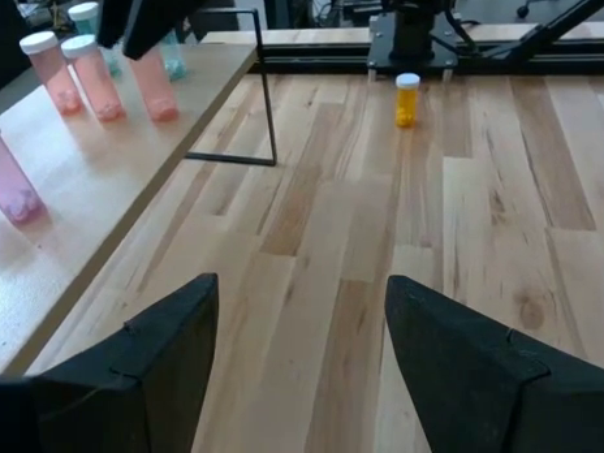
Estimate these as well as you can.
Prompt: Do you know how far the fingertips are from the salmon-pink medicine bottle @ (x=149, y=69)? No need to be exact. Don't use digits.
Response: twenty-six centimetres

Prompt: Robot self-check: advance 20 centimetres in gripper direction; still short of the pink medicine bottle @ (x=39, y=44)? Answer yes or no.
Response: yes

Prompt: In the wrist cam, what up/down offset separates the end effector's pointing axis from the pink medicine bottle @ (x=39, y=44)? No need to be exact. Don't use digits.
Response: seven centimetres up

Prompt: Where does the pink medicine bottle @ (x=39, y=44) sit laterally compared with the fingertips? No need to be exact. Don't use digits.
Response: nineteen centimetres left

